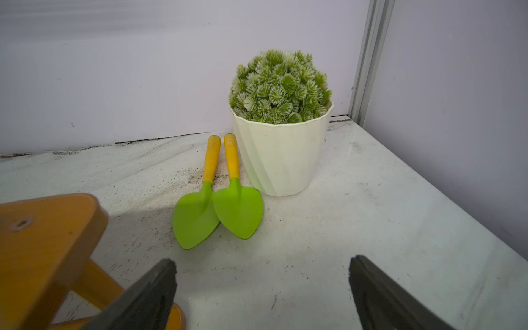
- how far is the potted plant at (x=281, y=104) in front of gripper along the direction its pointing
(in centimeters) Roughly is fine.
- 15 centimeters.
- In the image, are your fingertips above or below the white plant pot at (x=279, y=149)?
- Below.
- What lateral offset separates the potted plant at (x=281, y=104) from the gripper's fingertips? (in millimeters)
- 21 millimeters right.
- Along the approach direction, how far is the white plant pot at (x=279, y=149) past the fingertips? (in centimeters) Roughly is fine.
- 14 centimeters.
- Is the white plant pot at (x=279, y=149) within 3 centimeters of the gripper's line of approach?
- Yes.
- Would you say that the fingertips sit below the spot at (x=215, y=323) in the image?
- No.
